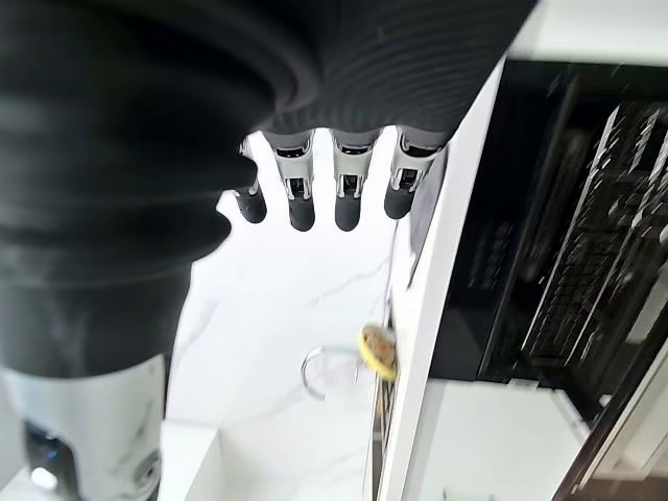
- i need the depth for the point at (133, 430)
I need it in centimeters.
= 6.4
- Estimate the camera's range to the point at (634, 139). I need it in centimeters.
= 49.7
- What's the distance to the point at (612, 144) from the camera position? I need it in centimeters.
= 50.5
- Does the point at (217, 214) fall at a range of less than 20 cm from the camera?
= yes
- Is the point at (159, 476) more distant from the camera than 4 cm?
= yes
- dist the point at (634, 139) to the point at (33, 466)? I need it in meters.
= 0.733
